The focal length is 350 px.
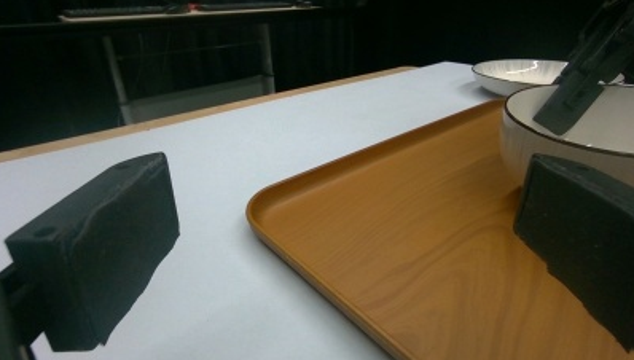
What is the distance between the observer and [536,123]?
0.250 meters

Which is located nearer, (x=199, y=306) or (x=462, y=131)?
(x=199, y=306)

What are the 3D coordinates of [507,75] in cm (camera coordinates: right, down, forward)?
(29.0, -15.9, 52.0)

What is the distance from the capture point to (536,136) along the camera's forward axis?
7.23 inches

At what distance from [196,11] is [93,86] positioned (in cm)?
60.0

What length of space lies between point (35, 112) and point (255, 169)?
1594 millimetres

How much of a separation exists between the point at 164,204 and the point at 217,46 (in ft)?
6.218

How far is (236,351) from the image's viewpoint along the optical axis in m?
0.146

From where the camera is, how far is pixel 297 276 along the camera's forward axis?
18.4cm

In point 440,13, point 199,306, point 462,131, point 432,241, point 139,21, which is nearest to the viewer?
point 199,306

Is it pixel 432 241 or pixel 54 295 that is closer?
pixel 54 295

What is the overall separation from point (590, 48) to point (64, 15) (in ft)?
4.948

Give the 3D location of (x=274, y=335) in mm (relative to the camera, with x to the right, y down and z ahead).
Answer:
(-19, 69, 152)

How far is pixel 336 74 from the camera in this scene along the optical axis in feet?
6.186

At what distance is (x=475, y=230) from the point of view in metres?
0.211

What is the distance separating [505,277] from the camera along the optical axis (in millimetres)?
174

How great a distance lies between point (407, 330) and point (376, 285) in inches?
1.14

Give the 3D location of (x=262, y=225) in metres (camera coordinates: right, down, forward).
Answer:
(-0.035, 0.029, 0.222)

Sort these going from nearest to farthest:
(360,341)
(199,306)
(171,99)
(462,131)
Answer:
(360,341) < (199,306) < (462,131) < (171,99)

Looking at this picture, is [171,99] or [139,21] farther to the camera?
[171,99]

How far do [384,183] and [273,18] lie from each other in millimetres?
1198

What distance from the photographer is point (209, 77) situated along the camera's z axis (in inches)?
72.18

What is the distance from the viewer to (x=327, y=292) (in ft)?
0.520
